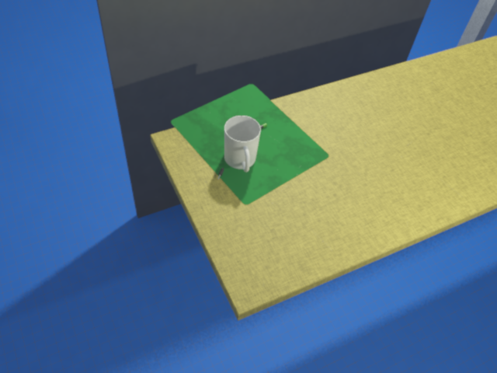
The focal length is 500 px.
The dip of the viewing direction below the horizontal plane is 53 degrees.
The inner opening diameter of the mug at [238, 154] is 0.082 meters.
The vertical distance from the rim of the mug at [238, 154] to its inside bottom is 0.099 meters.
